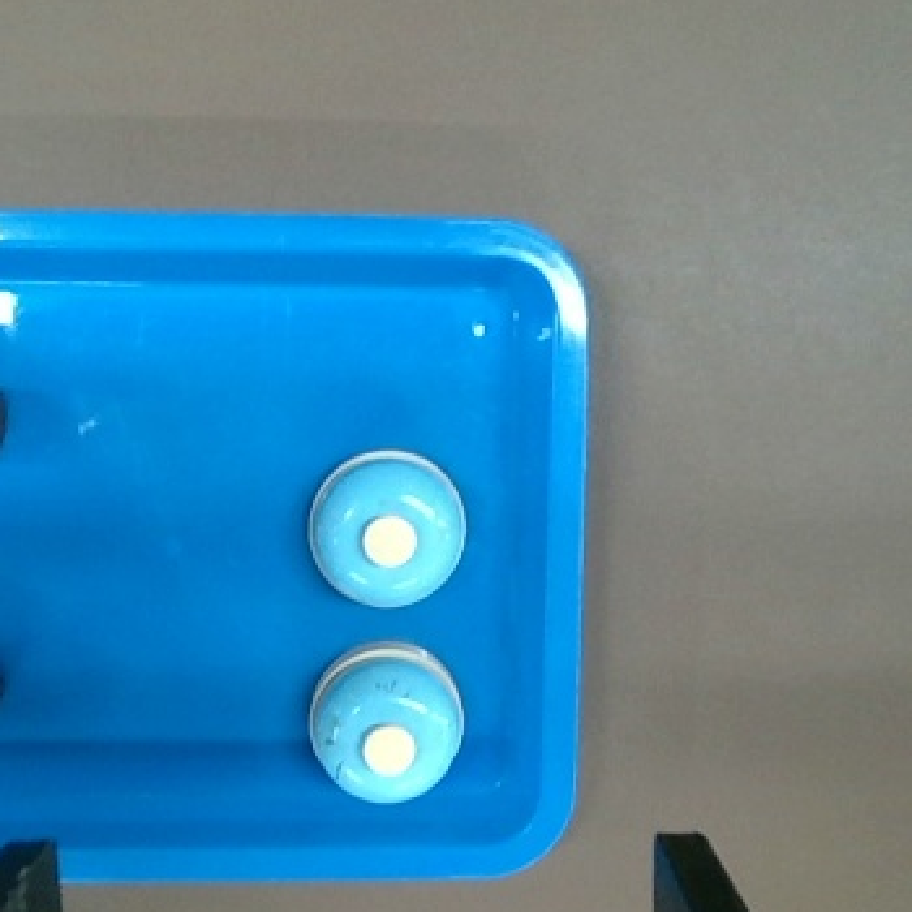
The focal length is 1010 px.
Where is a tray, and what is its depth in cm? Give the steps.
Location: (188, 366)
Endpoints: (148, 214), (148, 879)
Size in the image = 879 - 214 = 665 px
Real size ≈ 26.0 cm
Distance from the camera = focal length × real size / size in the image = 1010 × 26.0 / 665 = 39.5 cm
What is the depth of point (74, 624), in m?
0.420
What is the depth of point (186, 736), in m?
0.428
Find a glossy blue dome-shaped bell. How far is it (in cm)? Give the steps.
Location: (384, 525)
Endpoints: (311, 528), (465, 528)
Size in the image = 465 - 311 = 154 px
Real size ≈ 6.0 cm
Distance from the camera = focal length × real size / size in the image = 1010 × 6.0 / 154 = 39.4 cm
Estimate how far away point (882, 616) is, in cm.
44.0
